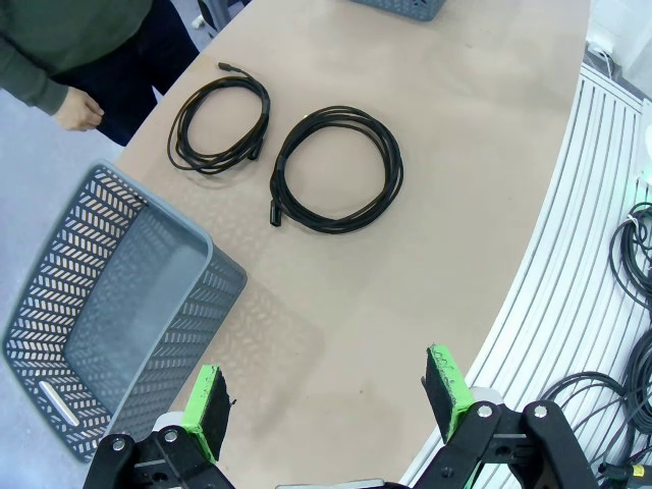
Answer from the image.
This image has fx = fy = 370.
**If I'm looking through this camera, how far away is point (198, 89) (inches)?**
20.4in

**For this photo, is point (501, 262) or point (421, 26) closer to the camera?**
point (501, 262)

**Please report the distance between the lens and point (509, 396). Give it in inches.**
20.4in

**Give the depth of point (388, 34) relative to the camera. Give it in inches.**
19.9in

